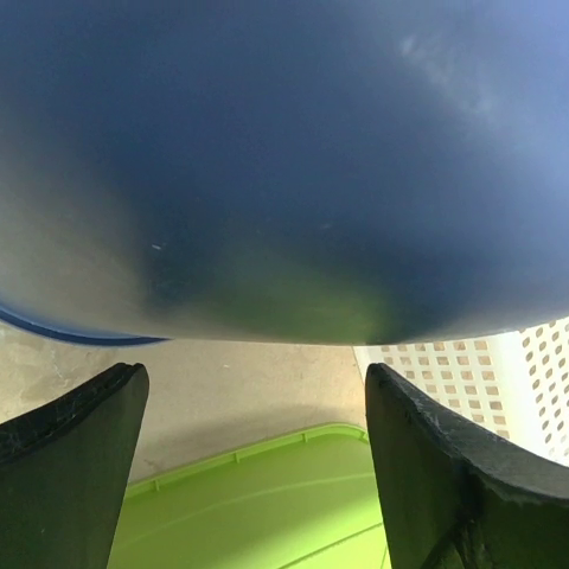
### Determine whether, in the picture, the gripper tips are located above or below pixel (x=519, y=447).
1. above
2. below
1

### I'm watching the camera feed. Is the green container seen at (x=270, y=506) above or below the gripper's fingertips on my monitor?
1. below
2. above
1

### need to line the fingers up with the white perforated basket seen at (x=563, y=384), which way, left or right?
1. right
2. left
1

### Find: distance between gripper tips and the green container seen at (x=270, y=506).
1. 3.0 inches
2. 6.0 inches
2

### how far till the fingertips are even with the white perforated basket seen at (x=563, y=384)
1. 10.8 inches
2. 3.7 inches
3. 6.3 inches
2

